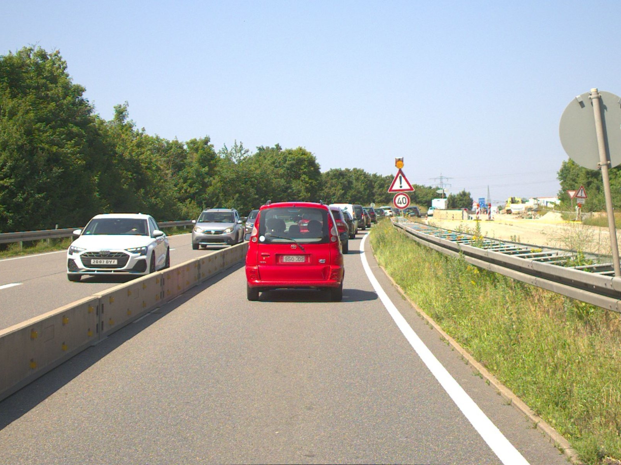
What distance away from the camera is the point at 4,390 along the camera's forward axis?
9947 millimetres

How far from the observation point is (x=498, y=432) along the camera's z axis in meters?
9.23

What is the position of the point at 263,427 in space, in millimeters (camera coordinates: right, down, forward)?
(-331, 1373, 9410)

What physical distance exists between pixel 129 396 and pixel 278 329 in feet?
20.9

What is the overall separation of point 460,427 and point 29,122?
48021 mm

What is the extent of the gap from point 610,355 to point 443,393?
150 cm

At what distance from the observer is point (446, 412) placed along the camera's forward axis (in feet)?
33.3

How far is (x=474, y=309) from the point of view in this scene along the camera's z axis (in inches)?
657

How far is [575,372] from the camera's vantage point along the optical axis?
1086 centimetres

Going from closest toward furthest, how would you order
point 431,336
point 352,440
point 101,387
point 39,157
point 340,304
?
point 352,440, point 101,387, point 431,336, point 340,304, point 39,157

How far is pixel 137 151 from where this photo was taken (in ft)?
254

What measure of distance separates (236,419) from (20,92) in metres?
49.9

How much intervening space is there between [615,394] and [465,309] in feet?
26.1

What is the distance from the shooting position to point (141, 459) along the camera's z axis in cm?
815

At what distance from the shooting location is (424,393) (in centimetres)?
1119

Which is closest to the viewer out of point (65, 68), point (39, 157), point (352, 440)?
point (352, 440)

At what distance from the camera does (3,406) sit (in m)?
10.0

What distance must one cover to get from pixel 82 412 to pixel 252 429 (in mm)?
1493

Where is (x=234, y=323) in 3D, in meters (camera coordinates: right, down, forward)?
(-1.02, 1.22, 17.86)

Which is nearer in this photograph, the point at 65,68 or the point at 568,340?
the point at 568,340

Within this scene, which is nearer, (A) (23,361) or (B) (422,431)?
(B) (422,431)

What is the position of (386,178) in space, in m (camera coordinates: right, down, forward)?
(3.36, -2.38, 58.63)

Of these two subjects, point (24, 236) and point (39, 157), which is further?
point (39, 157)
